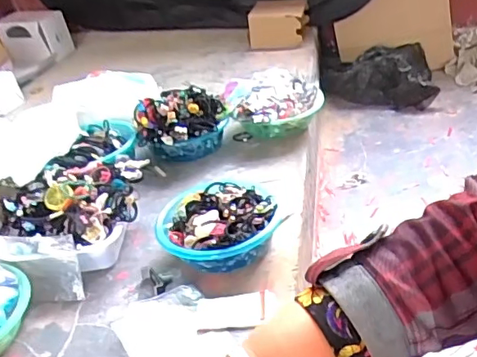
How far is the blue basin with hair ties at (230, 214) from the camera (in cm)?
95.4
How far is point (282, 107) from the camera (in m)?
1.25
